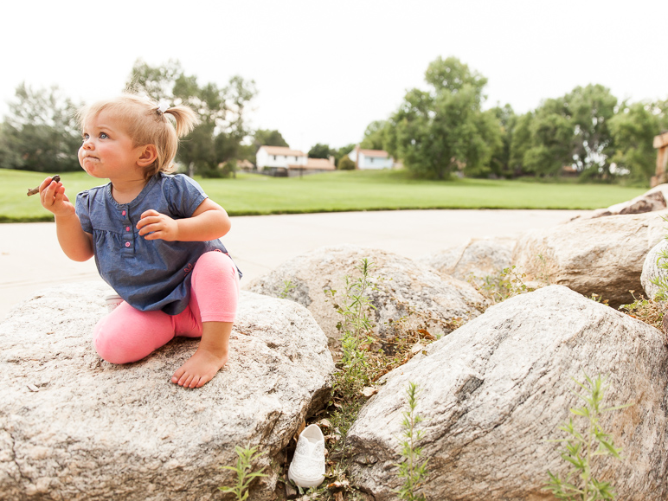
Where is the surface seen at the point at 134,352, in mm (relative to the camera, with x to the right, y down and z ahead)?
(-860, 442, 2156)

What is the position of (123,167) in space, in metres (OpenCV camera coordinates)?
(-0.91, -0.36, 2.16)

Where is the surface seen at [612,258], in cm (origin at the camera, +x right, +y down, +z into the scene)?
(193, 5, 325)

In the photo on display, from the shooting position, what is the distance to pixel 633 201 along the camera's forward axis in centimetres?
457

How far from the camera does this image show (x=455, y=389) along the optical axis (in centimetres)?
188

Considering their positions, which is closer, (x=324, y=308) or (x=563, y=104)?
(x=324, y=308)

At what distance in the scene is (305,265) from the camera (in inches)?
139

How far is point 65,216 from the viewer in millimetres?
2243

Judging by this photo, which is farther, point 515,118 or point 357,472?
point 515,118

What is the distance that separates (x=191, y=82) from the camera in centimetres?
4386

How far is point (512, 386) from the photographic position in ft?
5.98

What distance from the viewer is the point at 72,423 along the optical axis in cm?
179

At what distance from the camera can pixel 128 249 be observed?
7.32 feet

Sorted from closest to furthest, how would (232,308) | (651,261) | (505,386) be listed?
(505,386) → (232,308) → (651,261)

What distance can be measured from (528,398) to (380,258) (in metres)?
1.85

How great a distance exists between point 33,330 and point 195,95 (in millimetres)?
44452

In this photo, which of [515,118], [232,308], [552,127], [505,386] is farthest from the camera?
[515,118]

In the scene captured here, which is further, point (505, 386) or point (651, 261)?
point (651, 261)

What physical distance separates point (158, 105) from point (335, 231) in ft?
20.6

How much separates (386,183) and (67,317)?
35.0m

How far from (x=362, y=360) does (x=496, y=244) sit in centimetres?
286

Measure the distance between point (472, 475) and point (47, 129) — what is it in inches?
1623

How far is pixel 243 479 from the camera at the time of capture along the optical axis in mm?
1678
